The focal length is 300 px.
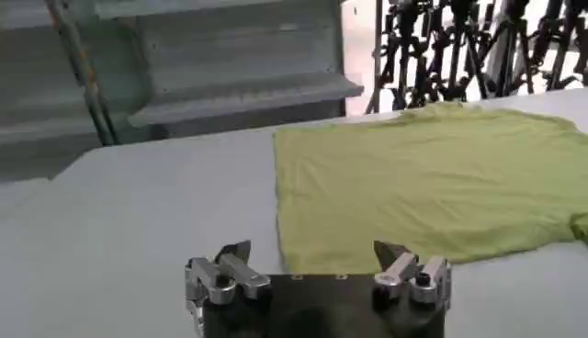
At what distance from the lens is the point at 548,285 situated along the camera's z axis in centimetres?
25.3

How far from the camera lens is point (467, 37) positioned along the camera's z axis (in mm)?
1360

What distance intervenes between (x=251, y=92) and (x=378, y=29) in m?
0.553

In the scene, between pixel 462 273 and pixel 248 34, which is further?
pixel 248 34

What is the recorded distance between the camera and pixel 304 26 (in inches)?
54.89

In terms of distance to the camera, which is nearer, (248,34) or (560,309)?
(560,309)

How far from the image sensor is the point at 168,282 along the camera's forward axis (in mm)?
294

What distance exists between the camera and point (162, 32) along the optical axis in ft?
4.330

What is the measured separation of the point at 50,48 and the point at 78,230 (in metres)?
1.345

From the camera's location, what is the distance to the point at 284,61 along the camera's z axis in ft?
4.750

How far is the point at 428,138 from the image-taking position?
0.539 metres

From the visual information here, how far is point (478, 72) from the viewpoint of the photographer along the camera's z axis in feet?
4.712

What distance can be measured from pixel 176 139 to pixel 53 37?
3.660 feet

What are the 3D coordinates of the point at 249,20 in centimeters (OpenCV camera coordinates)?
(-20.4, -68.0, 135.0)

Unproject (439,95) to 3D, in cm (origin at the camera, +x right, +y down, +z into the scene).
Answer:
(67.8, -36.0, 141.6)

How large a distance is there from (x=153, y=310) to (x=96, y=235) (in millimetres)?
169

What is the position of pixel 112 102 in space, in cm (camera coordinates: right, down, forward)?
(-63.9, -24.7, 105.5)

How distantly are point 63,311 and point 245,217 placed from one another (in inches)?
7.73

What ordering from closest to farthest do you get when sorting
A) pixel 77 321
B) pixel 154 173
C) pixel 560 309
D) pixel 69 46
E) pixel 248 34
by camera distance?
pixel 560 309 → pixel 77 321 → pixel 154 173 → pixel 69 46 → pixel 248 34

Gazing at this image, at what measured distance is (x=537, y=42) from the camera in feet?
4.278

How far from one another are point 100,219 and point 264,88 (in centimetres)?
100.6

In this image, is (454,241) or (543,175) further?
(543,175)

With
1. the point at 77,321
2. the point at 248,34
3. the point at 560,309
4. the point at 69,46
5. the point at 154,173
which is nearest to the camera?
the point at 560,309
